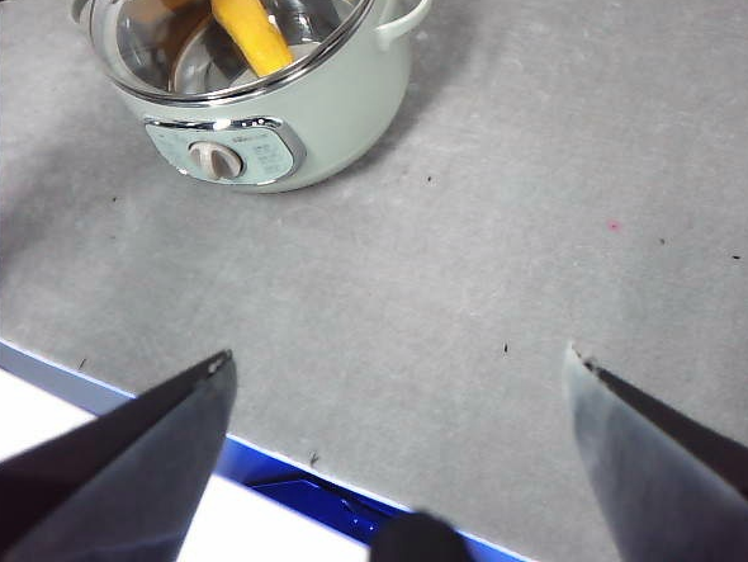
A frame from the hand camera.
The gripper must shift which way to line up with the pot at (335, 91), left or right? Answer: left
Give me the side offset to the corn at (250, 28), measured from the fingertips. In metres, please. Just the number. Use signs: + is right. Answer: -0.133
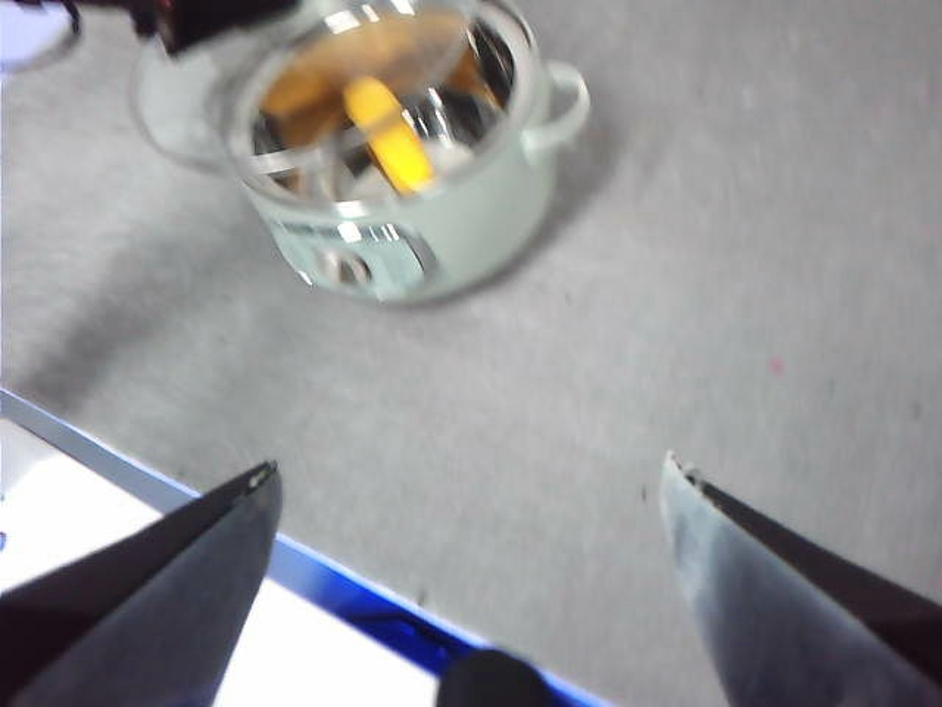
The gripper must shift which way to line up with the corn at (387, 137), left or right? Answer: left
